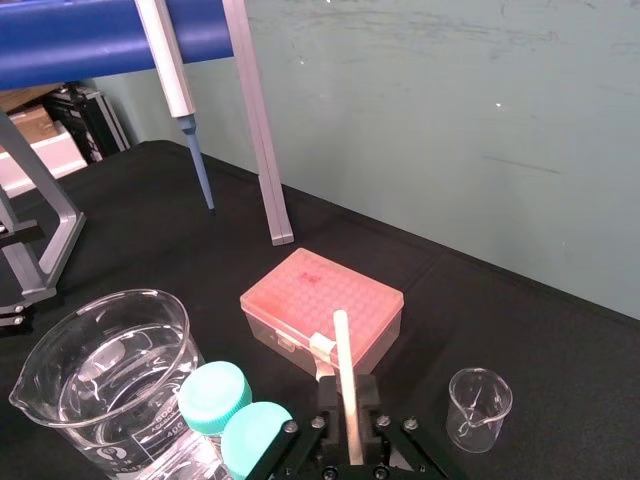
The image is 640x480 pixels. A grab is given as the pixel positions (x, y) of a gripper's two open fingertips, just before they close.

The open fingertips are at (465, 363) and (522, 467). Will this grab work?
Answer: Yes

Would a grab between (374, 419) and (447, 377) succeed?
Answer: No

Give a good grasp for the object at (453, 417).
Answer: [[431, 396], [520, 433]]

